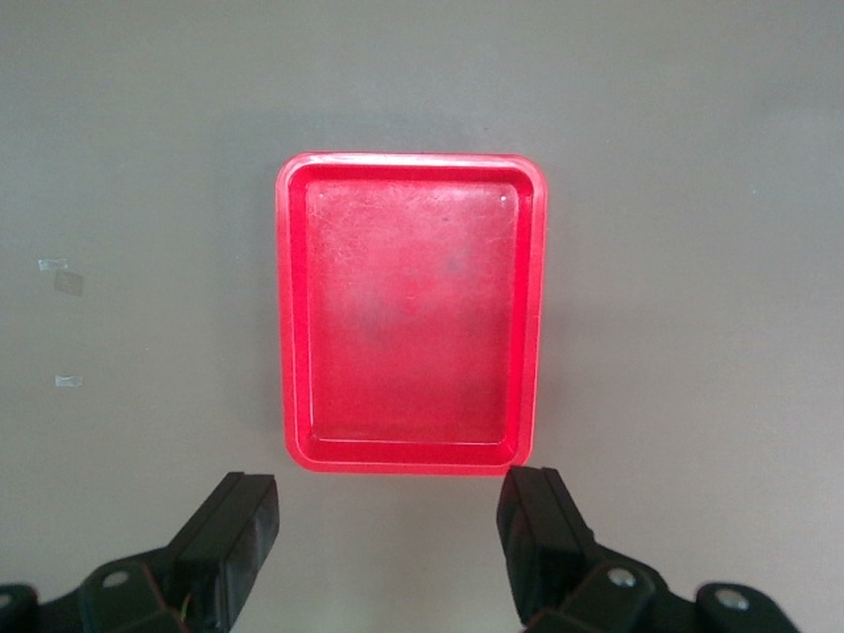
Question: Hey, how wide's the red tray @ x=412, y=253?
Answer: 26.2 centimeters

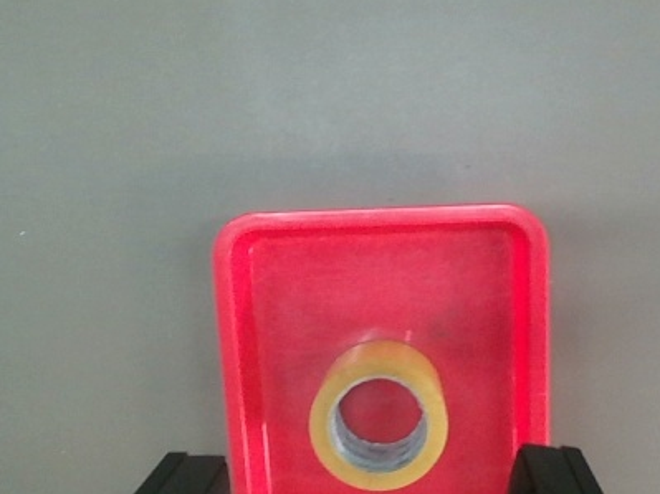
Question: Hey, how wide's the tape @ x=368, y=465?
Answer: 10.8 centimeters

